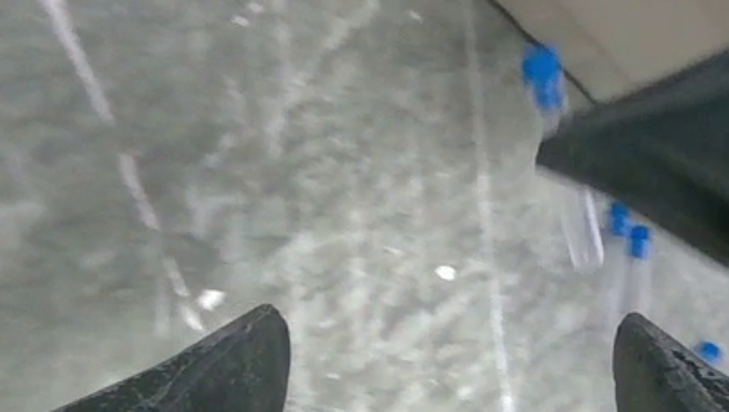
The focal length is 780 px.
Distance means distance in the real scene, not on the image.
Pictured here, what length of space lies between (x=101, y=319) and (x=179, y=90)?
0.10 m

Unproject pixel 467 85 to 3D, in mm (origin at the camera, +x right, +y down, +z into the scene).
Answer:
(54, -62, 402)

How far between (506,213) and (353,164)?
8.8cm

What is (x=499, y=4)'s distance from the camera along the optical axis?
418 mm

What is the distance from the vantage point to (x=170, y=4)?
0.34m

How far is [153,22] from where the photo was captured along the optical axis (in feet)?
1.08

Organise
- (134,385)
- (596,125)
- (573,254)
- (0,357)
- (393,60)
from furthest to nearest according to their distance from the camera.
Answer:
(573,254) → (393,60) → (0,357) → (596,125) → (134,385)

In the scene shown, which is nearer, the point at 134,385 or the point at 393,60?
the point at 134,385

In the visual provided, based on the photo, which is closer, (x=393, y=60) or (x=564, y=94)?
(x=393, y=60)

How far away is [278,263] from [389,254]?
54mm

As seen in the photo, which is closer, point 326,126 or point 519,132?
point 326,126

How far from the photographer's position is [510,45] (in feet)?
1.39

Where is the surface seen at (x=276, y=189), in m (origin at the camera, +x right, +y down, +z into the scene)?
(-0.035, -0.007, 0.337)

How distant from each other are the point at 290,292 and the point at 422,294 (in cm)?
6.4

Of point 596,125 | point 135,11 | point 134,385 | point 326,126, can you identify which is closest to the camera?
point 134,385

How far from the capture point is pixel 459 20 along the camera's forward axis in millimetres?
410

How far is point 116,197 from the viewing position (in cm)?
30.5

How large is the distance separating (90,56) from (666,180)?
218 millimetres

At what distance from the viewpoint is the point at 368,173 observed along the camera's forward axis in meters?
0.36

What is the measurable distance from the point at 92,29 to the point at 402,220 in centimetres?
14.9

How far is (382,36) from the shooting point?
38.3 cm

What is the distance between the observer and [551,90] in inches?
16.81

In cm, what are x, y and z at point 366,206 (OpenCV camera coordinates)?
(0.2, 0.0, 35.5)
